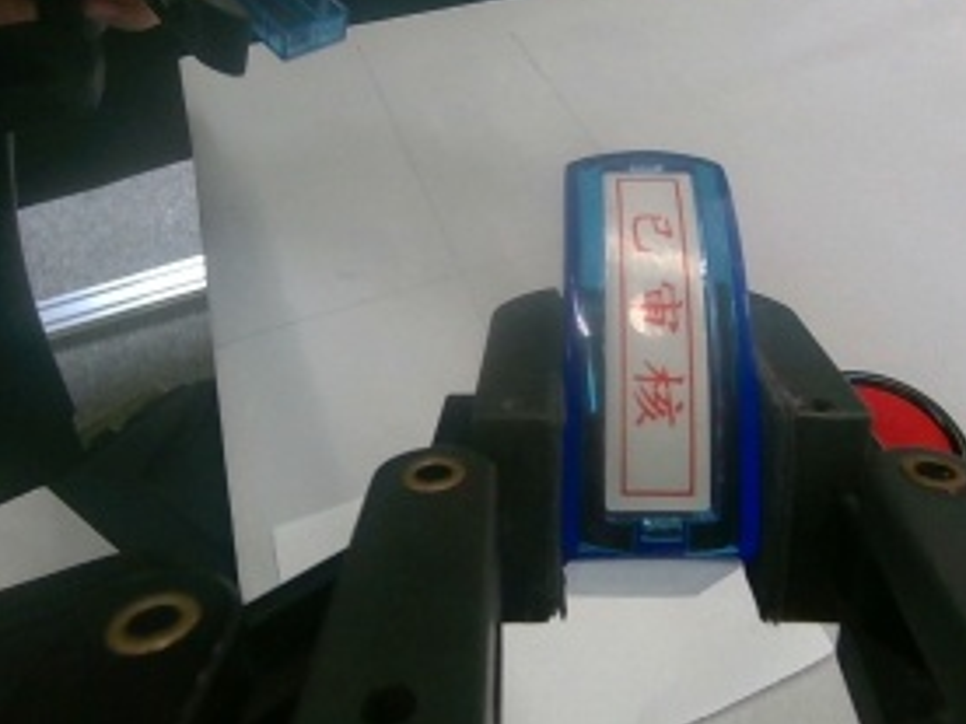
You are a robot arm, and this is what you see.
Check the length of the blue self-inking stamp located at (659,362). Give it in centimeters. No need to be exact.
roughly 5 centimeters
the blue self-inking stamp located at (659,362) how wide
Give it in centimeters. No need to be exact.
roughly 2 centimeters
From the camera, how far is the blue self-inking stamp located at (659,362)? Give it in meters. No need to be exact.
roughly 0.09 meters
